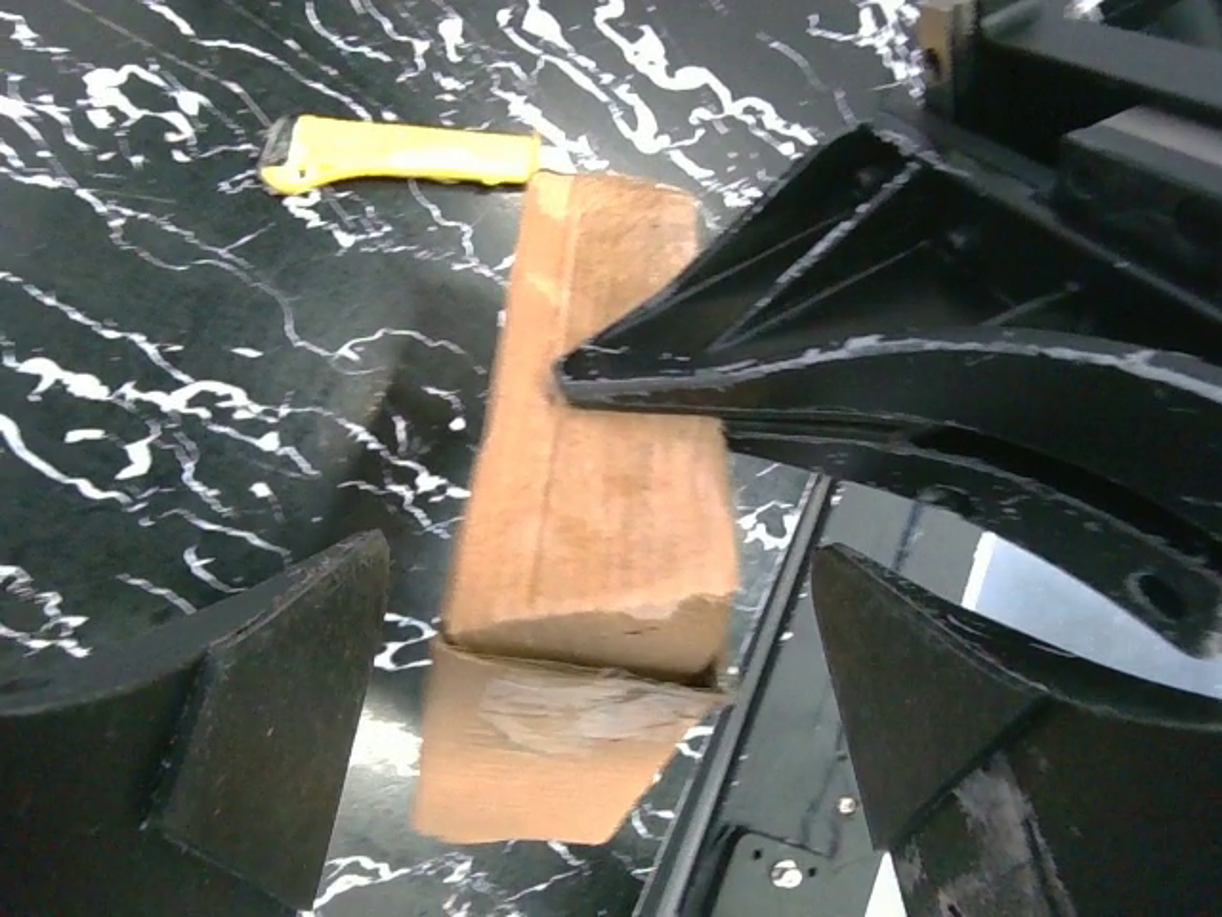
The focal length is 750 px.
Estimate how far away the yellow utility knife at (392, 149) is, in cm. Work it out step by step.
Physical size: about 13.3 cm
Edge pixels: (259, 156), (544, 143)
Size in pixels = sqrt((544 - 259)^2 + (156 - 143)^2) = 285 px
Depth = focal length * physical size / size in pixels = 750 * 13.3 / 285 = 35.0 cm
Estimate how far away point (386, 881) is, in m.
0.33
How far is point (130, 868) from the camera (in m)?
0.07
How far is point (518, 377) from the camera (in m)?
0.16
